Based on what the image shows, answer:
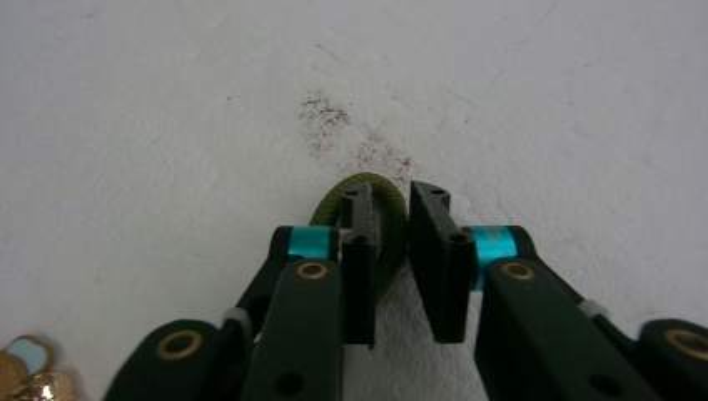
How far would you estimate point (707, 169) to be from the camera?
0.113 m

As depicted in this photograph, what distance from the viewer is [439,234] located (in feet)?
0.240

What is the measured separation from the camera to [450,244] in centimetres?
7.0

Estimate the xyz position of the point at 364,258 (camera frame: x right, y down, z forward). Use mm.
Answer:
(2, 11, 71)

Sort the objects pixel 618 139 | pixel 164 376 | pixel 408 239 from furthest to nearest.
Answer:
pixel 618 139 > pixel 408 239 > pixel 164 376

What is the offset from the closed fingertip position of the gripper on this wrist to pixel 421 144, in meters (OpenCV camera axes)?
(0.013, -0.027, 0.006)

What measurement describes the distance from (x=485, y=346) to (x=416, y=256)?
1.08 inches

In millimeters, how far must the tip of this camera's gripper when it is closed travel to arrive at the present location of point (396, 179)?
16

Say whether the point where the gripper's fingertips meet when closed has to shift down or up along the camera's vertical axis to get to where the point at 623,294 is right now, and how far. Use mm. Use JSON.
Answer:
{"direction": "down", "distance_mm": 17}

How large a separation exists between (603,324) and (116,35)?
17.7 centimetres

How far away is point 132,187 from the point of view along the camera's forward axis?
115 mm

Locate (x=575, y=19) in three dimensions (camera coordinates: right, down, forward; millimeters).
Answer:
(87, -71, 141)

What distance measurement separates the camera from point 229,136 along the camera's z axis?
0.122 m

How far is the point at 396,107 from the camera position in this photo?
0.124 m

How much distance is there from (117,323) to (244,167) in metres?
0.056

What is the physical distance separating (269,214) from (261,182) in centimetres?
1.1

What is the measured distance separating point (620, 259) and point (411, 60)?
9.2cm

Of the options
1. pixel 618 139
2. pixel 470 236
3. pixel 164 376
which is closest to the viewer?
pixel 164 376

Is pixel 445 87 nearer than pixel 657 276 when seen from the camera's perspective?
No

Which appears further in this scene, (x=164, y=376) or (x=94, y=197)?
(x=94, y=197)

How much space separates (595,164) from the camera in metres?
0.114

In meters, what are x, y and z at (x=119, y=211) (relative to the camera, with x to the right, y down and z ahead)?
(-0.072, 0.003, 0.112)

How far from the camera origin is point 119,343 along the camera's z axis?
0.320 feet

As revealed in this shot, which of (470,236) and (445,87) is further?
(445,87)

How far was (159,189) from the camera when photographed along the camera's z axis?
0.376 ft

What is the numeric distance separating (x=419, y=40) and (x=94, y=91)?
0.120m

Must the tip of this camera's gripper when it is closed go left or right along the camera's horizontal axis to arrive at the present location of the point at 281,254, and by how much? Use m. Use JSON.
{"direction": "left", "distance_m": 0.024}
